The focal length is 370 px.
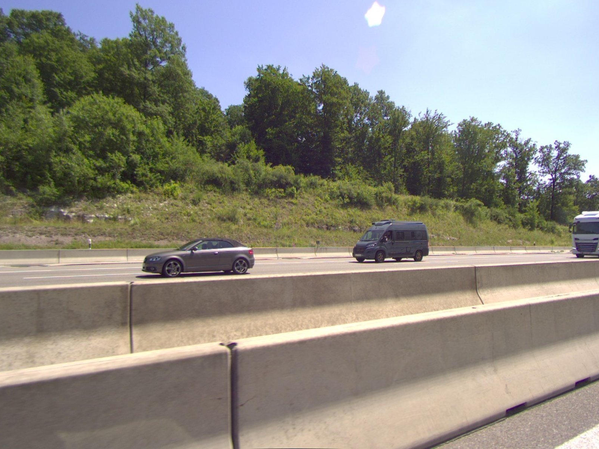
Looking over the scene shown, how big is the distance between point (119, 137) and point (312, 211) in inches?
793

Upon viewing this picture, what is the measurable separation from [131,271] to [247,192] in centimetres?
2472

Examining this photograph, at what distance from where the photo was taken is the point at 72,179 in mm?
28322

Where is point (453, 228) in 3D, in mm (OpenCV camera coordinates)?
(20309, 522, 48669)

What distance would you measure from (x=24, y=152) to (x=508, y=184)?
267ft

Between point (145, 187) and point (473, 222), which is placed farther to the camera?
point (473, 222)

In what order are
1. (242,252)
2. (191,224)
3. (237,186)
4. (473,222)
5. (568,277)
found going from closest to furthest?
(568,277) < (242,252) < (191,224) < (237,186) < (473,222)

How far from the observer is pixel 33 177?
92.3 ft

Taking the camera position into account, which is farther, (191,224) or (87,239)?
(191,224)

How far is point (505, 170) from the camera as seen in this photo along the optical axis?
78.1 m

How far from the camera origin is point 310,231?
119 feet

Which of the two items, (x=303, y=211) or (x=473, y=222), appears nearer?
(x=303, y=211)

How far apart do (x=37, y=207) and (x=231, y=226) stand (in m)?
14.1

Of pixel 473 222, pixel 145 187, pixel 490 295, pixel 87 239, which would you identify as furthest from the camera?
pixel 473 222

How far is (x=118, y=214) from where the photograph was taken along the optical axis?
28847 mm

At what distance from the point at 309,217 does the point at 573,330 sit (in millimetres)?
34545

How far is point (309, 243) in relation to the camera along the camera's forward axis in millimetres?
34205

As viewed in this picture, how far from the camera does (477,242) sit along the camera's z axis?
47.4 m

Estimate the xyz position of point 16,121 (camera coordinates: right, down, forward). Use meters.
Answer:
(-23.47, -8.27, 30.61)

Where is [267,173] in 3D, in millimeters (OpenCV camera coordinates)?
(-3643, -5672, 42195)

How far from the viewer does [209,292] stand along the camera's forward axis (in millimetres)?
4373

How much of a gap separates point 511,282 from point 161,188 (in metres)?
31.3

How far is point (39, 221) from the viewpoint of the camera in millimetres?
25618
